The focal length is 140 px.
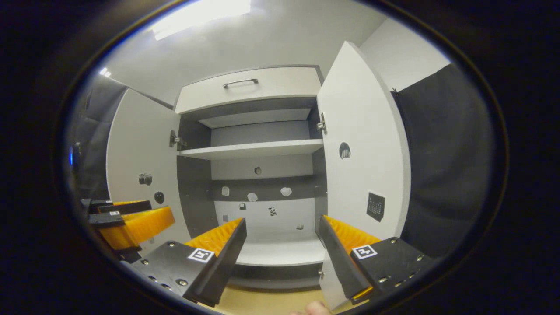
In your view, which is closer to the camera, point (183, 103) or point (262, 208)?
point (183, 103)

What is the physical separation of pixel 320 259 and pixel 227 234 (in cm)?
26.4

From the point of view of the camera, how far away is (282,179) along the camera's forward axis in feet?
1.134

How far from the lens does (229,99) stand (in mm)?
212

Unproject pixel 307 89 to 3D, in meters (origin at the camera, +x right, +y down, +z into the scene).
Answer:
(0.048, -0.143, 0.215)

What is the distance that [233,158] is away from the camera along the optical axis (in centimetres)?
32.8

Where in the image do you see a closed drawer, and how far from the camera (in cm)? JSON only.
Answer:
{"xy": [249, 87], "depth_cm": 21.3}

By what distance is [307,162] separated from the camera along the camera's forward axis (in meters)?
0.351

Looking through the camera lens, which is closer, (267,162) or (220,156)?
(220,156)

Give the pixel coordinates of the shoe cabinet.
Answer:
(253, 151)

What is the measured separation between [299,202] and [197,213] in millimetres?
257

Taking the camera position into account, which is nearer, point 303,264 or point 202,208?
point 303,264

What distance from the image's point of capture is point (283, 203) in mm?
348

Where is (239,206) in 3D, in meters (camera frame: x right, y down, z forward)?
(-0.108, 0.136, 0.341)

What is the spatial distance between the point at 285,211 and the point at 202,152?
0.264 meters

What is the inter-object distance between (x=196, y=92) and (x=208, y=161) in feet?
0.646

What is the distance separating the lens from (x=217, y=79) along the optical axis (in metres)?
0.214

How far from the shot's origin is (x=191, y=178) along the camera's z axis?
0.841ft

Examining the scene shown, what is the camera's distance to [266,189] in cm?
34.4
